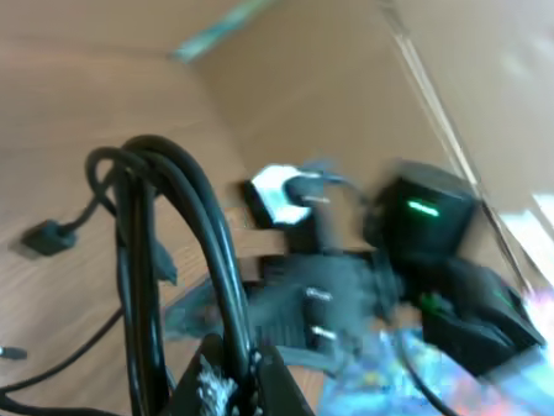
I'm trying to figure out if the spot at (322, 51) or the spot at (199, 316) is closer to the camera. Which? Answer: The spot at (199, 316)
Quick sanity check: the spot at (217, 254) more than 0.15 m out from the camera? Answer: No
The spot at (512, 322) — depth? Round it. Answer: 0.31 m
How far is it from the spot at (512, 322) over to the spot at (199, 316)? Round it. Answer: 0.23 m
